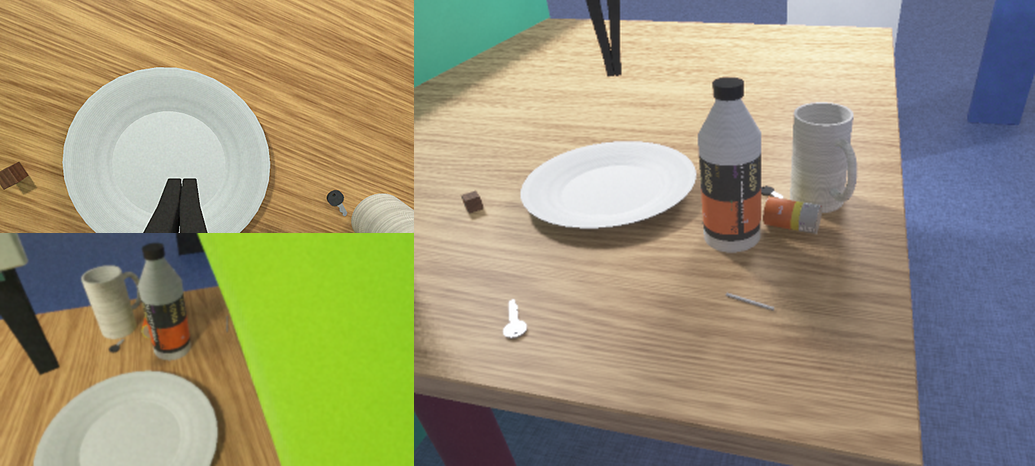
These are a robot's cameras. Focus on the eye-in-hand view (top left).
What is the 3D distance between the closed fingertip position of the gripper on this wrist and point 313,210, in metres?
0.230

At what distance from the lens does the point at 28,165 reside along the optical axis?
0.996 ft

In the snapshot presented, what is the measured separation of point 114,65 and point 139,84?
0.122 feet

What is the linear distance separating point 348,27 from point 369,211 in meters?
0.208

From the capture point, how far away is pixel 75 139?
11.08 inches

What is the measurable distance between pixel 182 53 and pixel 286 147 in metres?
0.157

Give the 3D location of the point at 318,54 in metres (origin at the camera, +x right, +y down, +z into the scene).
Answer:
(0.118, -0.066, 0.286)

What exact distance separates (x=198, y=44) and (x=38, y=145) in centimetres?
20.9

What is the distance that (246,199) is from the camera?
0.306m

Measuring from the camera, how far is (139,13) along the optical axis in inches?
10.68

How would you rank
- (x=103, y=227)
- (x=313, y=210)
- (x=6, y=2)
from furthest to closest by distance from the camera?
(x=313, y=210) → (x=103, y=227) → (x=6, y=2)

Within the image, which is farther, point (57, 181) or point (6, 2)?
point (57, 181)

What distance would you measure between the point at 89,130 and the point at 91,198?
0.079m

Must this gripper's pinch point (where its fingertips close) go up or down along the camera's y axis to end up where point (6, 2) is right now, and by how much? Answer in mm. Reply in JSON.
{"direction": "up", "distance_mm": 158}

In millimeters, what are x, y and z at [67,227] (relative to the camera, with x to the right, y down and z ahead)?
(-167, 133, 323)

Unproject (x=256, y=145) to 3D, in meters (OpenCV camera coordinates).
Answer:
(0.054, 0.032, 0.290)

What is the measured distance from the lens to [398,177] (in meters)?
0.322

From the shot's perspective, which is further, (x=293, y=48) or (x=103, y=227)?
(x=103, y=227)

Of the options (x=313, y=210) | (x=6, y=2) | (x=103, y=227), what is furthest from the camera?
(x=313, y=210)

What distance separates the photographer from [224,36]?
279 mm

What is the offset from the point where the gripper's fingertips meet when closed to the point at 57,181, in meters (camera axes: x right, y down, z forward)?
(-0.157, 0.028, 0.146)

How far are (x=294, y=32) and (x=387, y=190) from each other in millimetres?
222

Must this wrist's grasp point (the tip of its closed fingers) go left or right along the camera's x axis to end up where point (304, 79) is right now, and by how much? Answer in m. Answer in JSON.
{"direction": "right", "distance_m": 0.120}

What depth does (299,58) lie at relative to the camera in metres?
0.286

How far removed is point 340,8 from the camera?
276 millimetres

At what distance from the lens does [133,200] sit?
31.3 cm
